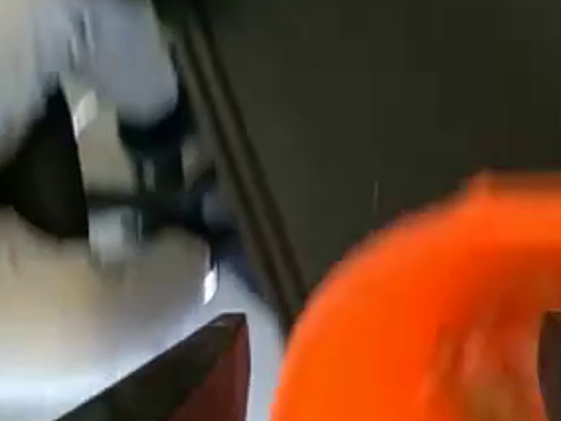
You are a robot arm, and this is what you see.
The estimated depth of the spot at pixel (x=534, y=340) from the camera is 23.9 cm.
Of the orange bucket at pixel (x=392, y=406) and the spot at pixel (x=449, y=52), the one nearer the lens is the orange bucket at pixel (x=392, y=406).
Of the spot at pixel (x=350, y=46) and the spot at pixel (x=492, y=210), the lower depth value goes to the spot at pixel (x=492, y=210).
Between the spot at pixel (x=143, y=127) and the spot at pixel (x=496, y=218), the one closer to the camera is the spot at pixel (x=496, y=218).
The spot at pixel (x=506, y=414) sits 24.0 cm from the camera.
Taking depth into account, the orange bucket at pixel (x=392, y=406) and the spot at pixel (x=350, y=46) are 16.3 cm apart.
